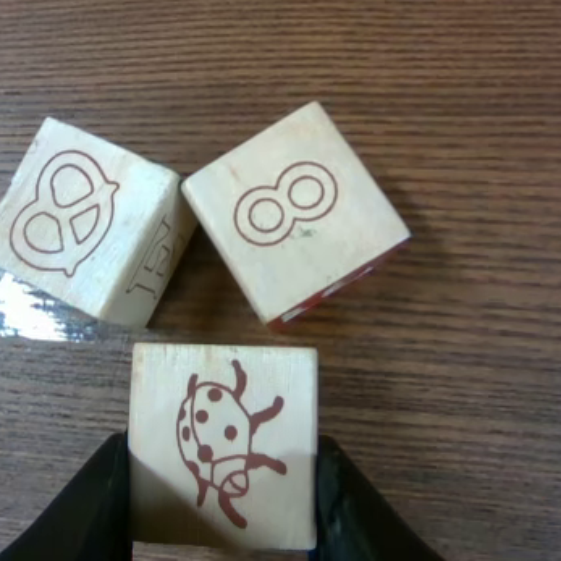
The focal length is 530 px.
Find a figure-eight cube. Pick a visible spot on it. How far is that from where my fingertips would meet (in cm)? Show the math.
Where the fingertips would meet: at (221, 461), depth ≈ 9.5 cm
Figure-eight cube: at (295, 209), depth ≈ 9.3 cm
Forward = object depth - fingertip depth = 9.3 - 9.5 = -0.2 cm
Right of the fingertips ≈ 1.3 cm
Down from the fingertips ≈ -4.5 cm
Total distance = sqrt(forward^2 + right^2 + down^2) = sqrt((-0.2)^2 + 1.3^2 + (-4.5)^2) = 4.7 cm
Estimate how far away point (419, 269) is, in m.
0.12
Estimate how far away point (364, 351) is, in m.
0.12
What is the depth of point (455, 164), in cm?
12.0
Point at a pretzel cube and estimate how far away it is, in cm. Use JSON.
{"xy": [81, 219], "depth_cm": 9.7}
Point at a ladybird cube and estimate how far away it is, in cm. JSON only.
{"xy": [227, 424], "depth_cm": 8.3}
